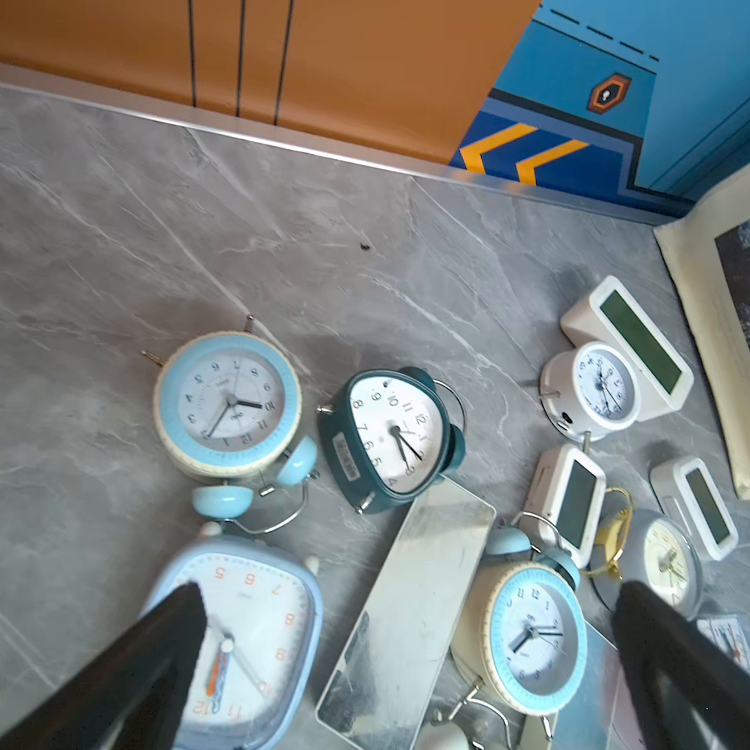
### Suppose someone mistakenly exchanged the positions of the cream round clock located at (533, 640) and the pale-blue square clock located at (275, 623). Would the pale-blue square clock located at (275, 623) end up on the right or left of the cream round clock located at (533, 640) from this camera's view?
Right.

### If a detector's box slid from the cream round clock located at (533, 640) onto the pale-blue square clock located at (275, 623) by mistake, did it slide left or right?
Left.

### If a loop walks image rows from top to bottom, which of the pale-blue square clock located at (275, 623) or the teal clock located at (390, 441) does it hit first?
The teal clock.

